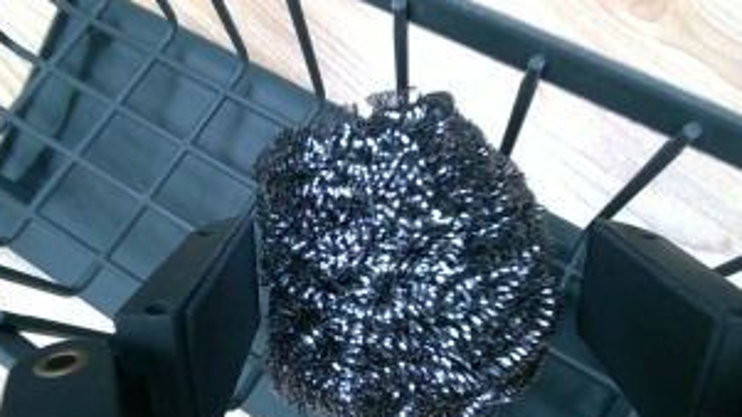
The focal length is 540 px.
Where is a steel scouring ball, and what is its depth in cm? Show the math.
Location: (405, 270)
Edges: (270, 289), (551, 254)
Apparent size = √((551 − 270)² + (289 − 254)²) = 283 px
Physical size ≈ 4.4 cm
Distance from the camera = focal length × physical size ÷ apparent size = 540 × 4.4 ÷ 283 = 8.4 cm
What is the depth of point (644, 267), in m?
0.081
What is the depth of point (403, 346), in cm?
8.1
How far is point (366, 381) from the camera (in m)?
0.082
